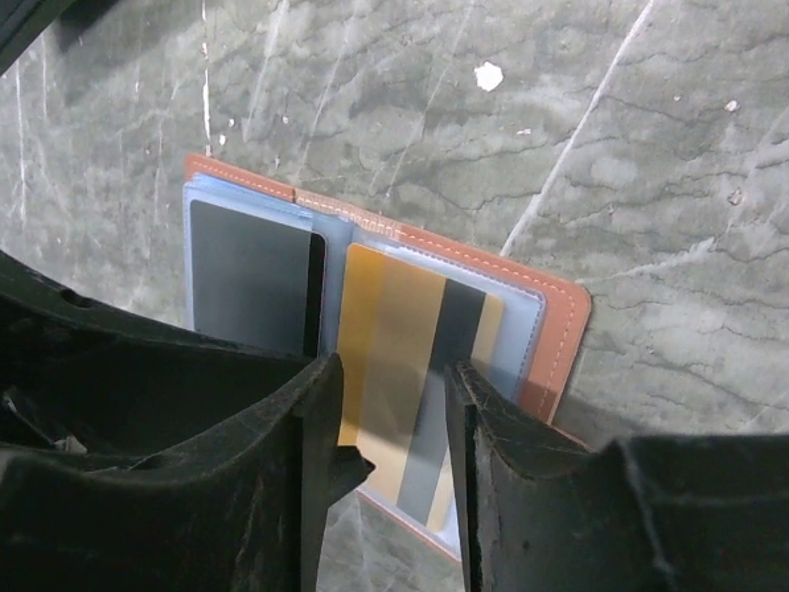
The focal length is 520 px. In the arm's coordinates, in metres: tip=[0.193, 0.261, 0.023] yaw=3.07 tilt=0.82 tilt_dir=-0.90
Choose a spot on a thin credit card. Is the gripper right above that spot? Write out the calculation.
Thin credit card: pixel (411, 321)
Spot straight below the gripper: (427, 349)
Error right in the image ~ -0.006 m
Error up in the image ~ 0.008 m
Image right, in the arm's axes = (cos(yaw), sin(yaw)) = (cos(3.07), sin(3.07)) = (-0.997, 0.072)
Image up, in the arm's axes = (-sin(yaw), cos(yaw)) = (-0.072, -0.997)
Move = error right * image right + error up * image up = -0.006 * (-0.997, 0.072) + 0.008 * (-0.072, -0.997) = (0.005, -0.008) m
Goal = tip + move = (0.193, 0.261) + (0.005, -0.008) = (0.198, 0.253) m
Length of the move = sqrt(0.005**2 + (-0.008)**2) = 0.009 m
Lined up (within 0.02 m)? 0.009 < 0.02, so yes
